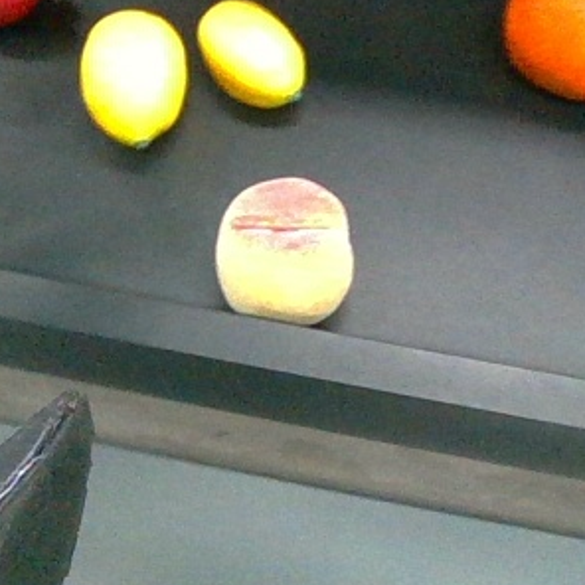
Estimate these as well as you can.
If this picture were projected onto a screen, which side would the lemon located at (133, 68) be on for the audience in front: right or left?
Left
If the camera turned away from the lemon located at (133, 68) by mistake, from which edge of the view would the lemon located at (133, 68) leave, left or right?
Left
